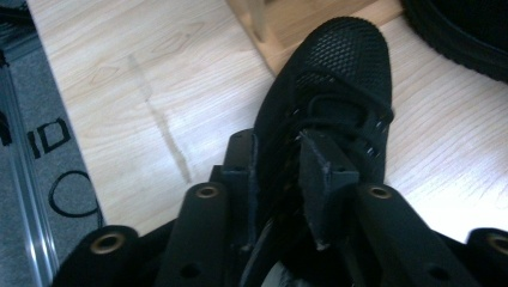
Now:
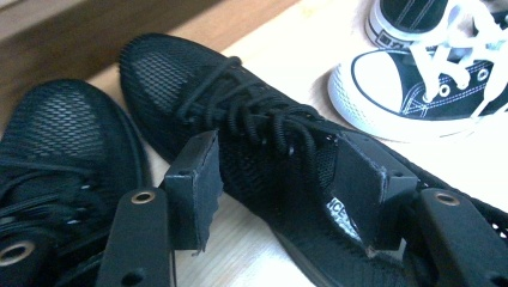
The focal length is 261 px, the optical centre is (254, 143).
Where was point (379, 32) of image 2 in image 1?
out of view
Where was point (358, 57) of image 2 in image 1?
out of view
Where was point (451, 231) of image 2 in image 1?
on the gripper
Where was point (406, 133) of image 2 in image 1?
out of view
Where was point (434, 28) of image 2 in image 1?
out of view
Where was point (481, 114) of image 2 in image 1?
out of view
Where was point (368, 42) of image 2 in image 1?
out of view
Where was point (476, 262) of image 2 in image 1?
on the gripper
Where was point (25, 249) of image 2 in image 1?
on the gripper
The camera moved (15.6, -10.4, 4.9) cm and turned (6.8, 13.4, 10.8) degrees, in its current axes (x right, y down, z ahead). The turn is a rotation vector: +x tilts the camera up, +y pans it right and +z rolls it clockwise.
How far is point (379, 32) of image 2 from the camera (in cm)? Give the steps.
Same point in image 1: out of view, so can't triangulate
Depth by eye ≈ 27.9 cm
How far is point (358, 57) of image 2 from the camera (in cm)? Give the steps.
Same point in image 1: out of view, so can't triangulate
Depth by eye ≈ 23.0 cm
